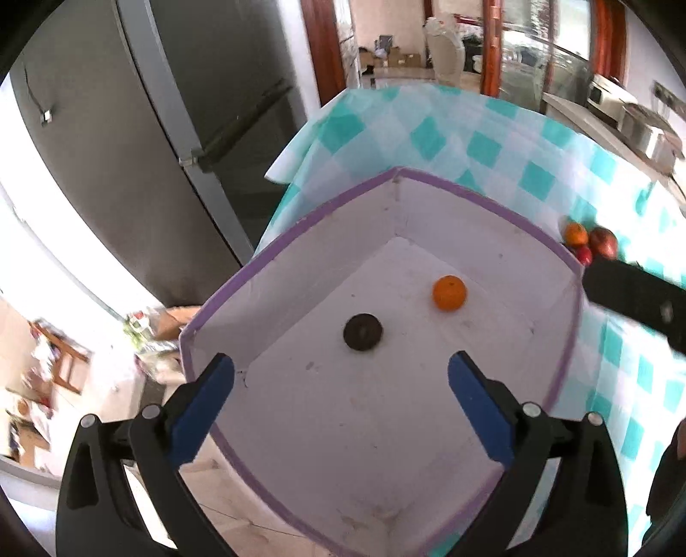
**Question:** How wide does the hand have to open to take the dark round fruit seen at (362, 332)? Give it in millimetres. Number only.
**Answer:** 41

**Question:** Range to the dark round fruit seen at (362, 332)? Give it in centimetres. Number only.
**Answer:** 27.0

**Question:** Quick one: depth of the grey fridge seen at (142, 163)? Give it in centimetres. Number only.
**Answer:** 39.4

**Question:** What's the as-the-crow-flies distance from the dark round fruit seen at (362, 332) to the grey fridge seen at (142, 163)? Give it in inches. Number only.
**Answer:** 21.5

